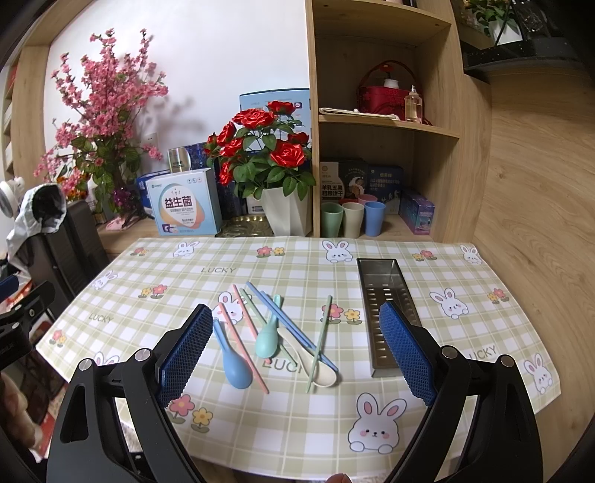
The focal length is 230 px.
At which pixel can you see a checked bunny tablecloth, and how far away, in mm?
(260, 420), 241 mm

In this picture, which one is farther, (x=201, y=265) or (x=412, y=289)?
(x=201, y=265)

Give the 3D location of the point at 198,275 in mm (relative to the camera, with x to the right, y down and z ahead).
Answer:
(-239, 71, 539)

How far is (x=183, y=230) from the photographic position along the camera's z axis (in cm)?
79.8

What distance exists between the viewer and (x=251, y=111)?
53.2 centimetres

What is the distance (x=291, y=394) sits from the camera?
27.8cm

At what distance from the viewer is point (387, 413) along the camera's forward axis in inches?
9.19

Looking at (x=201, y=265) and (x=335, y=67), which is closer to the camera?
(x=201, y=265)

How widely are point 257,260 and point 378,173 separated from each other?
569 millimetres

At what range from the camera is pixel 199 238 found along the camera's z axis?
722mm

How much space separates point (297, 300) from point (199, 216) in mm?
509

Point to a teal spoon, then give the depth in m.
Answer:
(268, 336), 0.349 m

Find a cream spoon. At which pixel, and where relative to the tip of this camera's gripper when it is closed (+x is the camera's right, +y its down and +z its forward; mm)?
(320, 366), offset (41, 148, 189)

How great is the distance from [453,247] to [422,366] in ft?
2.28

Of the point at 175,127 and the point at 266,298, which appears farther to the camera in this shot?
the point at 175,127

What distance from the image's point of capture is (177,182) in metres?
0.71

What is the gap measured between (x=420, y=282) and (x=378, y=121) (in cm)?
40.0

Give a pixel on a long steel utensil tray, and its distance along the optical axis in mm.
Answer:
[388,288], 467 mm

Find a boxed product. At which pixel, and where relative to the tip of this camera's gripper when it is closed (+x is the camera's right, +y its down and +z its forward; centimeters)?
[186, 208], offset (-38.5, -17.4, 62.3)

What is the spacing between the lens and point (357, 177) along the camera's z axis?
0.77 m

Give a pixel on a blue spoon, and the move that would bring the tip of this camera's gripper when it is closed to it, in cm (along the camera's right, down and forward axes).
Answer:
[231,360], offset (-9.7, 13.8, 18.3)

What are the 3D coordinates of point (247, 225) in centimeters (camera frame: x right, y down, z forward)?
(-17.3, -8.1, 85.4)

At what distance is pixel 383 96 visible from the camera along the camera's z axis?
605 mm
